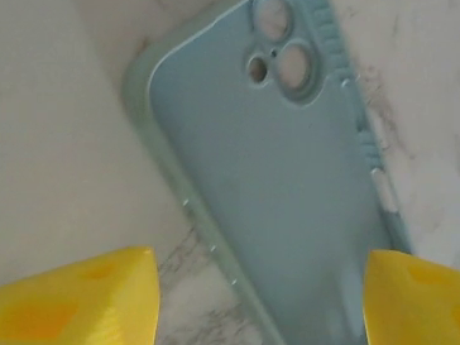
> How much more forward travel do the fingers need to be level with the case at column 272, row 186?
Still 5.9 cm.
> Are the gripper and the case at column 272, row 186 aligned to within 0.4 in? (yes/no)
no
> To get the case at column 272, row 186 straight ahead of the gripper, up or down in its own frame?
Move down.
